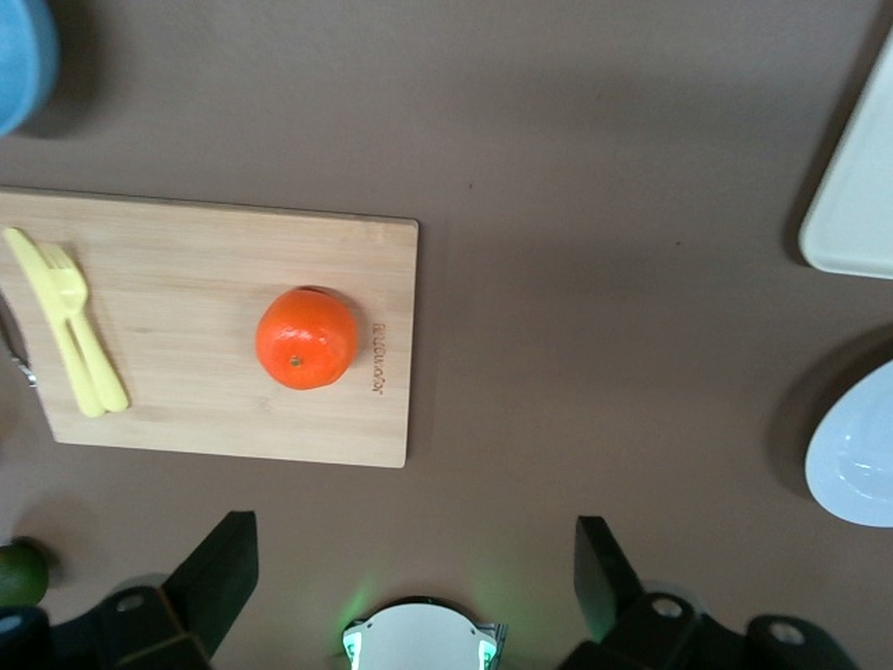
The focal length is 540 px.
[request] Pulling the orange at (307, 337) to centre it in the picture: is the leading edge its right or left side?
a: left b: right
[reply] b
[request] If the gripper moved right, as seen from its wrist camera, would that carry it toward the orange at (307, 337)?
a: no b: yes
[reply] a
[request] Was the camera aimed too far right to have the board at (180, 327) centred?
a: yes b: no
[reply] a
